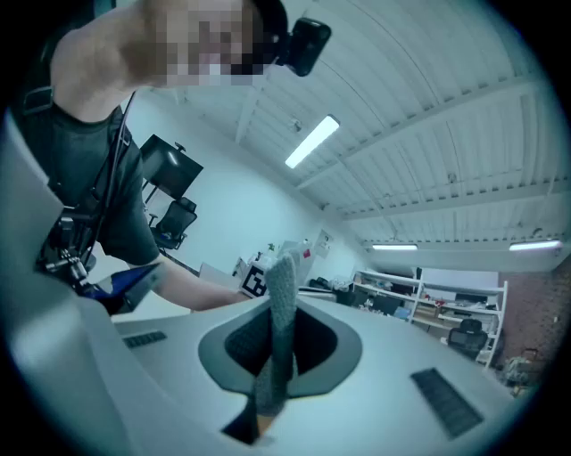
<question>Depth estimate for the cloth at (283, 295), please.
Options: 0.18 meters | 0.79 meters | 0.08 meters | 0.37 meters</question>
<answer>0.08 meters</answer>
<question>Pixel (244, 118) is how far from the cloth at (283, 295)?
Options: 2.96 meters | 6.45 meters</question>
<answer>2.96 meters</answer>
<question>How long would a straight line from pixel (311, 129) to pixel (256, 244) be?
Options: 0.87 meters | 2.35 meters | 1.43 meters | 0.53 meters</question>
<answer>2.35 meters</answer>
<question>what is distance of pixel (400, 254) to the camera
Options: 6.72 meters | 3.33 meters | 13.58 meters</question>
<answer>3.33 meters</answer>
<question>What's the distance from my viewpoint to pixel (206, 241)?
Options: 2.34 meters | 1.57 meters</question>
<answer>2.34 meters</answer>
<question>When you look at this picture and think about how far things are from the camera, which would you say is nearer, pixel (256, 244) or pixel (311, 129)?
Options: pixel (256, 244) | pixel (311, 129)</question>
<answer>pixel (311, 129)</answer>
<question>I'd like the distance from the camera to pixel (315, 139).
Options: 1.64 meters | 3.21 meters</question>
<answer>1.64 meters</answer>
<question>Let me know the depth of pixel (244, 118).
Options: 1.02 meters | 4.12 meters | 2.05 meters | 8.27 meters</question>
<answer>2.05 meters</answer>
